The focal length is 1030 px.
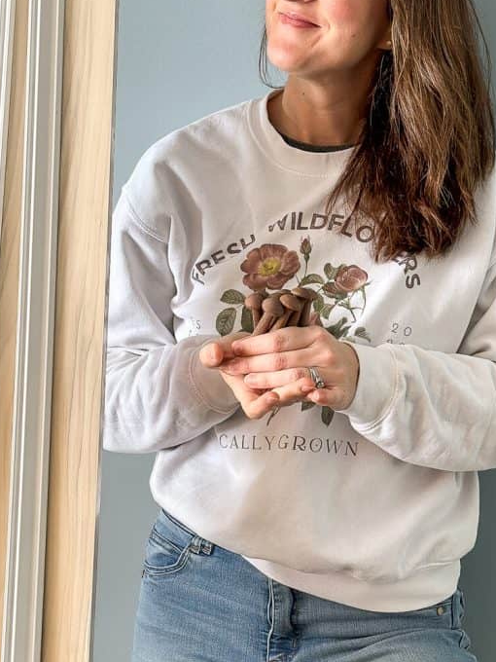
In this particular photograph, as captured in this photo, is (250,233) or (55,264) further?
(250,233)

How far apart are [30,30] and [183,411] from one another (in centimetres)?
39

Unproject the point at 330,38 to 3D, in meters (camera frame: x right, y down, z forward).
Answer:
(0.08, -0.29, 1.02)

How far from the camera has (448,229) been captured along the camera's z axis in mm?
1035

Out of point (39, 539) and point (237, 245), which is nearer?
point (39, 539)

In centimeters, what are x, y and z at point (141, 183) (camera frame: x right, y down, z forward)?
(-11, -16, 110)

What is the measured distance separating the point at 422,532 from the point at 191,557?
0.24m

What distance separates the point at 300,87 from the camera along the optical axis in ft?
3.57

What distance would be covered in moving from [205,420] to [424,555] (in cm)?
25

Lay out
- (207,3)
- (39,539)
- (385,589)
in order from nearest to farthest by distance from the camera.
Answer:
(39,539) < (385,589) < (207,3)

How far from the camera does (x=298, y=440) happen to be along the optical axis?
40.0 inches

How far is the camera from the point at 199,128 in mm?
1116

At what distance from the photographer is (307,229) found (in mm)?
1063

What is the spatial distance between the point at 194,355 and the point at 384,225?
0.23 metres

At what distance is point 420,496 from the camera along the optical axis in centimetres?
103

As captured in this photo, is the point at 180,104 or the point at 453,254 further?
the point at 180,104

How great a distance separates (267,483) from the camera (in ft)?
3.30

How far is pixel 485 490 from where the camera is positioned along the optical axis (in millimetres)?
1196

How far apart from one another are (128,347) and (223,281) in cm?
13

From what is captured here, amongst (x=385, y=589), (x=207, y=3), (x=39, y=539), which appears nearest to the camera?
(x=39, y=539)

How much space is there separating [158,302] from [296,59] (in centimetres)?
30

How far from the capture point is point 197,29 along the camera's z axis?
1228 mm

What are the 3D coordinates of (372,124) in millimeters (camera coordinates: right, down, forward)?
(134, -222, 1094)
